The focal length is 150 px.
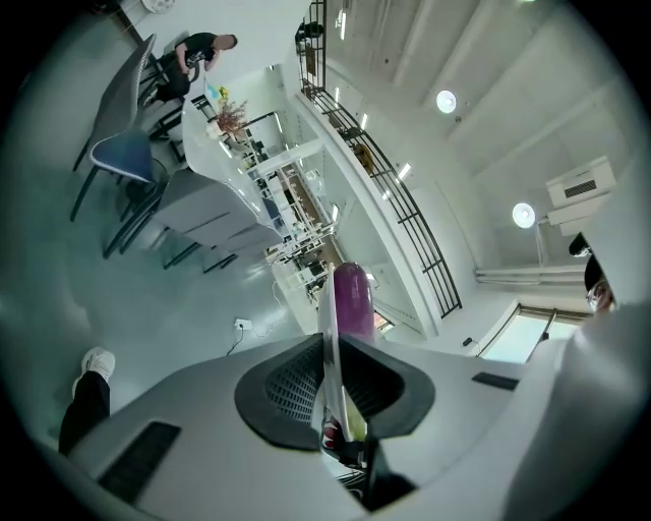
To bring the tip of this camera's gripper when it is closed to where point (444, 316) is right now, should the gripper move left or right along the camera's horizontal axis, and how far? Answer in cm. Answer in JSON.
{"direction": "right", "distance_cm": 304.1}

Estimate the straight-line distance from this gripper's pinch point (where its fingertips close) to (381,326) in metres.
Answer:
6.217

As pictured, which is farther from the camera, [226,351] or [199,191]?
[226,351]

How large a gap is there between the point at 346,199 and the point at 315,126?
2.330m

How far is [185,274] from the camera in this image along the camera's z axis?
0.990 m

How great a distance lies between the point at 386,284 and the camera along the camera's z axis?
4989 millimetres

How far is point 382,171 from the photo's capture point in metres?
3.783

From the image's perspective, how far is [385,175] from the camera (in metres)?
3.759

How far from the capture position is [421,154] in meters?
4.358

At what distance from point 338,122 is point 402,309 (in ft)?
20.801

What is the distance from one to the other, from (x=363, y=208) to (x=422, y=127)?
4038 mm

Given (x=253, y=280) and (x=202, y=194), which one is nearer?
(x=202, y=194)

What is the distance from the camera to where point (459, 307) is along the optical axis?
3345 millimetres

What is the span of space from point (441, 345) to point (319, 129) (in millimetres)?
6078

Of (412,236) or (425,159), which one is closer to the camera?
(412,236)

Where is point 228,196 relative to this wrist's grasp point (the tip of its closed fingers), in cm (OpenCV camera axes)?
(-41.4, -30.9, 43.3)

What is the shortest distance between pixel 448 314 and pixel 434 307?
820 mm

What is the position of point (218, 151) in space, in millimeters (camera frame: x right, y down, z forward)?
(-693, -687, 736)

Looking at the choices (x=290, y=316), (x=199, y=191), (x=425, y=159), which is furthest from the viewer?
(x=425, y=159)

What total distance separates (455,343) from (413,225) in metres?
2.895

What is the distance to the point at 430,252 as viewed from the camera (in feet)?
11.286

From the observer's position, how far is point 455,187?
3685mm

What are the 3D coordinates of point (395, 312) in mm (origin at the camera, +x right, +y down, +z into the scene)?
(2411, 1919, 5078)

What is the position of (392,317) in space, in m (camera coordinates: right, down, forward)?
(2.344, 2.138, 5.159)

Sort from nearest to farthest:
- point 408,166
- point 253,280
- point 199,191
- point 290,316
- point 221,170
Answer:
point 199,191, point 221,170, point 253,280, point 290,316, point 408,166

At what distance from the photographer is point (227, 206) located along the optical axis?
58.1 cm

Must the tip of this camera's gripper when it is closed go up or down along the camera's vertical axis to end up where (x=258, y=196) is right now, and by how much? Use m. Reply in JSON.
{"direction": "up", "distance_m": 0.708}
